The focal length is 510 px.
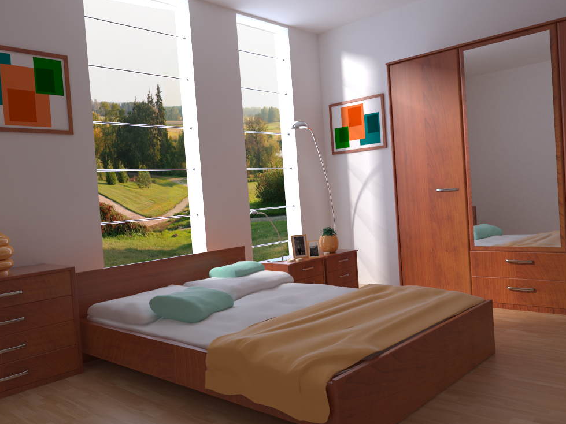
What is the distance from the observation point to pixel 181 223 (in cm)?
634

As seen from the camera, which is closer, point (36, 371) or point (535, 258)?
point (36, 371)

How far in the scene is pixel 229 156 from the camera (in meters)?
4.38

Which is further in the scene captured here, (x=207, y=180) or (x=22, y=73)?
(x=207, y=180)

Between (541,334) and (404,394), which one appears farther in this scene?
(541,334)

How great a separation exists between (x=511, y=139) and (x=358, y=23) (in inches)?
82.0

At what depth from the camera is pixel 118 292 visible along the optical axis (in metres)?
3.32

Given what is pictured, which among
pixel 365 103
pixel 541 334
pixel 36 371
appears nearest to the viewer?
pixel 36 371

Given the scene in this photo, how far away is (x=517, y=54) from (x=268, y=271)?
2333mm

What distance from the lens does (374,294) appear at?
9.77 ft

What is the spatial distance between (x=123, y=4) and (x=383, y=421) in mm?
5575

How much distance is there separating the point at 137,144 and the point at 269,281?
3.23 meters

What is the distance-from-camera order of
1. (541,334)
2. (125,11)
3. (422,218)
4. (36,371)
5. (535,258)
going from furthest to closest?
(125,11)
(422,218)
(535,258)
(541,334)
(36,371)

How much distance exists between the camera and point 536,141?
3533mm

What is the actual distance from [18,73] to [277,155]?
4137 mm

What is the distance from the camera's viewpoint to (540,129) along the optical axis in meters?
3.51

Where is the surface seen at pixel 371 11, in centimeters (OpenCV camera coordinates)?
(82, -186, 473)

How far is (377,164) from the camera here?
4.95 m

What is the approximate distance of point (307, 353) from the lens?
6.62 feet

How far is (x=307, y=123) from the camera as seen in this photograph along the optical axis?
203 inches

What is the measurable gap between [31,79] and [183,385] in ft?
6.99

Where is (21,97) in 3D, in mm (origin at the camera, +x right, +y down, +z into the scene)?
(-1603, -700, 3155)

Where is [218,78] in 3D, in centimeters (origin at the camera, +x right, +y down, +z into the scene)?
(-54, -113, 432)
